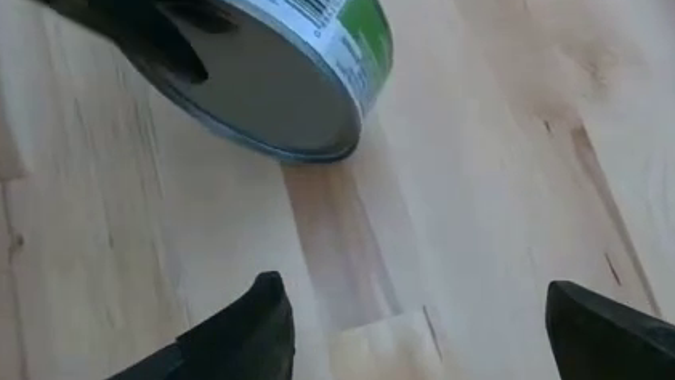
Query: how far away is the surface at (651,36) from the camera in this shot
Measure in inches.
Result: 9.4 inches
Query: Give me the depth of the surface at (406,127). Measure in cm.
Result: 21.5 centimetres
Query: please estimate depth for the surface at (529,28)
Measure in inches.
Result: 9.2 inches
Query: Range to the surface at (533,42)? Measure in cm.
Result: 23.2 centimetres
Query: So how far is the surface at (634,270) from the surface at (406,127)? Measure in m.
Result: 0.109 metres
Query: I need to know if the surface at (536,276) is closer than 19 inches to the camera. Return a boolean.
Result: True
